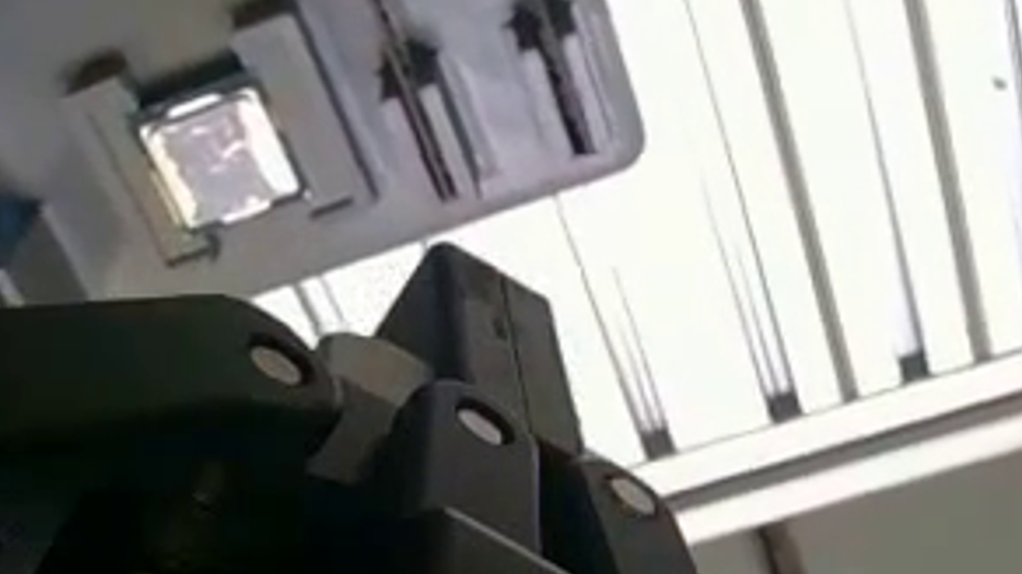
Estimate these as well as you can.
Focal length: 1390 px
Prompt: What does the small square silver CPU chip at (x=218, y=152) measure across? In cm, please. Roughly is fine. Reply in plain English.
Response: Around 3cm, I'd say.

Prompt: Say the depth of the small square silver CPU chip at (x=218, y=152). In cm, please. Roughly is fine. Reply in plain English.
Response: It's roughly 35cm from the lens.

